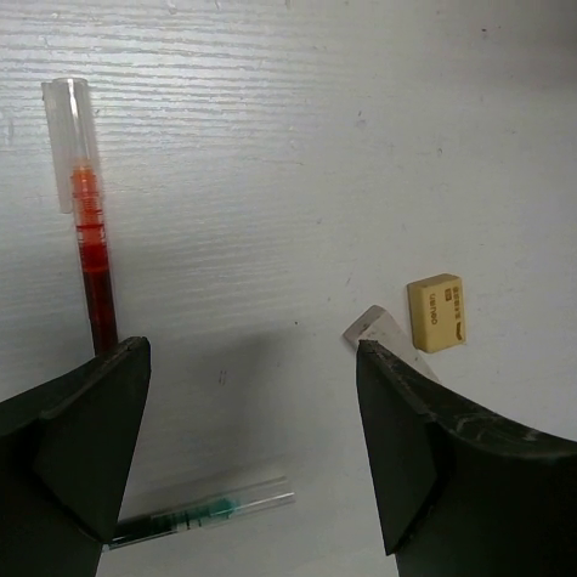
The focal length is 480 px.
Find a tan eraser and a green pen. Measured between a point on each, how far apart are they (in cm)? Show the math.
Tan eraser: pixel (436, 312), depth ≈ 21.6 cm
Green pen: pixel (198, 513), depth ≈ 21.3 cm
Offset across the image ≈ 14.0 cm
Depth offset = 21.6 - 21.3 = 0.3 cm
Total distance = sqrt(offset across the image^2 + depth offset^2) = sqrt(14.0^2 + 0.3^2) = 14.0 cm
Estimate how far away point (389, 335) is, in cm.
21.2
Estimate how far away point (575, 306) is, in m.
0.257
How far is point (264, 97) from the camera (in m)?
0.184
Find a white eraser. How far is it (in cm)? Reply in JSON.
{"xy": [371, 326], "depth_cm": 20.9}
